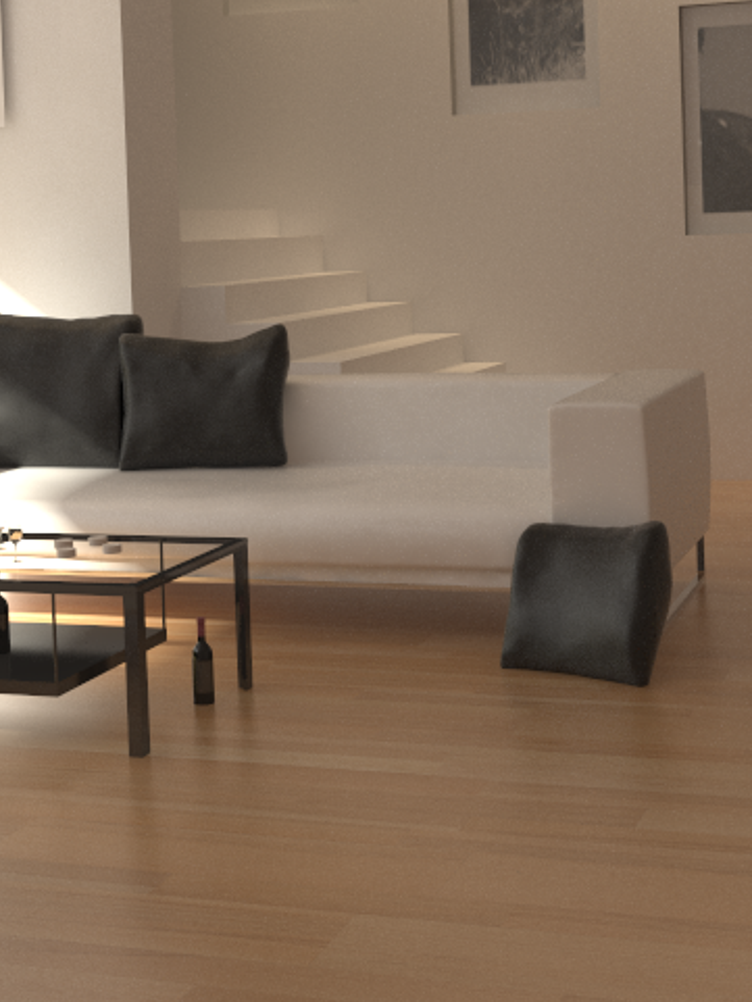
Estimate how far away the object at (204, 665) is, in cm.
507.1
